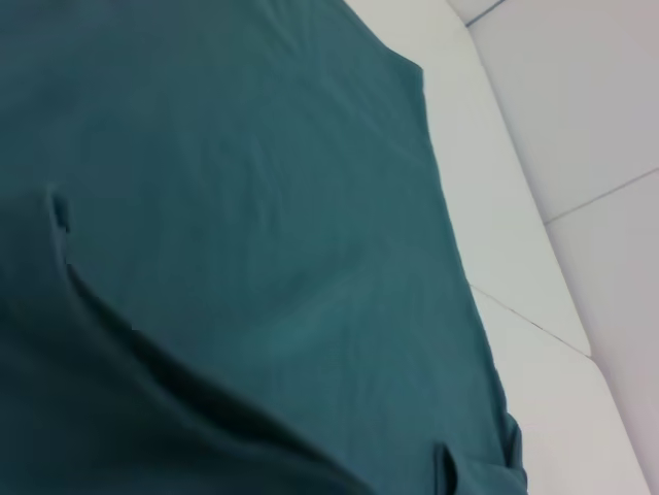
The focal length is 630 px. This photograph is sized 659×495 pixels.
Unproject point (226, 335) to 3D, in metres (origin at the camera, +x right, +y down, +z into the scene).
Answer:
(-0.040, 0.035, 0.260)

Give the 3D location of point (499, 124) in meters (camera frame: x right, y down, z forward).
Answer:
(0.253, -0.182, 0.899)

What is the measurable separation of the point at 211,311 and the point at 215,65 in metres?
0.159

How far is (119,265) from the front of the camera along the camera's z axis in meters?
0.233

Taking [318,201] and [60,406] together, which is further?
[318,201]

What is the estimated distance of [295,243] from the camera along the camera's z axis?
0.333 meters

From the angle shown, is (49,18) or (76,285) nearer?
(76,285)

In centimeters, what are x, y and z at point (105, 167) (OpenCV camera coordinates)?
(-8.6, -3.3, 25.0)

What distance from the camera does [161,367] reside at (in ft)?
0.739

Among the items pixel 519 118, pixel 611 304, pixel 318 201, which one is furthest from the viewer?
pixel 519 118

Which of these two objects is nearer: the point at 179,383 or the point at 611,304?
the point at 179,383

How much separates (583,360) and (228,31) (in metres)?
0.523

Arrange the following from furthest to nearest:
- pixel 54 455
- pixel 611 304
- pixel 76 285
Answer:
1. pixel 611 304
2. pixel 76 285
3. pixel 54 455

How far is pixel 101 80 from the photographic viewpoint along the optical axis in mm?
270

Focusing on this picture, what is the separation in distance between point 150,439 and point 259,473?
0.050m

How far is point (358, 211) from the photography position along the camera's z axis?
41.1cm

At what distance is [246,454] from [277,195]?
0.149 m

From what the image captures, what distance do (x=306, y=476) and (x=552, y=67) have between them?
2.680 feet

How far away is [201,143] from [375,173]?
181 millimetres

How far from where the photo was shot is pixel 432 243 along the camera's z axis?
1.583 ft

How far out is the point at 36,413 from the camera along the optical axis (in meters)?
0.183

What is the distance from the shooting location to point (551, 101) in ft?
2.935

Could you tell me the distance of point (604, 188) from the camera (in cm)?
80.7
